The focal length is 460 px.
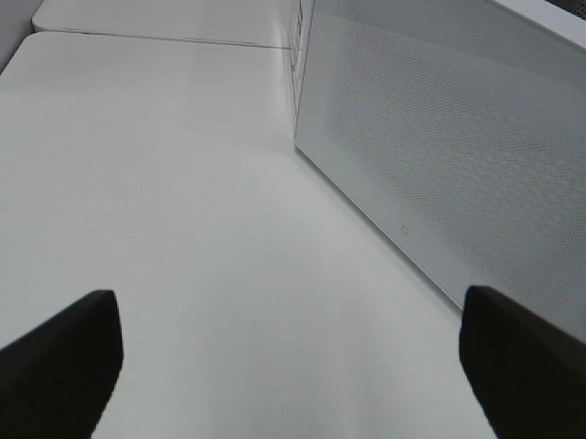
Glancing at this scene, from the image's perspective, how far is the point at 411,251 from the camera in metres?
0.440

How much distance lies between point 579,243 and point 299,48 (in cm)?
35.6

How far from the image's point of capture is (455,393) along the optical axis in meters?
0.373

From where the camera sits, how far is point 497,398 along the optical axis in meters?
0.106

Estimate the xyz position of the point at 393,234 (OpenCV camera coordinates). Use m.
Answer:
(0.097, 0.014, 0.454)

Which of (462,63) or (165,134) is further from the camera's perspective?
(165,134)

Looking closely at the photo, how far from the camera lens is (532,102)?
0.938 feet

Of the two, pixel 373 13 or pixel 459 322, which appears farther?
pixel 459 322

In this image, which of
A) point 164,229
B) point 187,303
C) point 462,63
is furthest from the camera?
point 164,229

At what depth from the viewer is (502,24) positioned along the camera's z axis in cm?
28.1

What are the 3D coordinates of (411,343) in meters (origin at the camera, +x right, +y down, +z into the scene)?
(0.099, 0.104, 0.396)

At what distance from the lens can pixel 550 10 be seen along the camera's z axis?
0.278 metres

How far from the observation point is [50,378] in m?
0.089

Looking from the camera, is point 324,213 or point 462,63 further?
point 324,213

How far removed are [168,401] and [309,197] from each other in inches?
9.49

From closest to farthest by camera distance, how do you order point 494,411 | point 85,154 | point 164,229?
point 494,411 < point 164,229 < point 85,154

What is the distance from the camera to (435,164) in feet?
1.218

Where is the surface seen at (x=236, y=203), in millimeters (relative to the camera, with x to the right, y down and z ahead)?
(-58, -16, 479)

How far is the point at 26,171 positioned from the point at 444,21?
0.421m

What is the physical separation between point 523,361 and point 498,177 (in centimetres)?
26.0

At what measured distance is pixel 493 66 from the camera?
297 mm

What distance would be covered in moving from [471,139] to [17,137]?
467 millimetres

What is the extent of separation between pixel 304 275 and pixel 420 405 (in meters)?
0.141
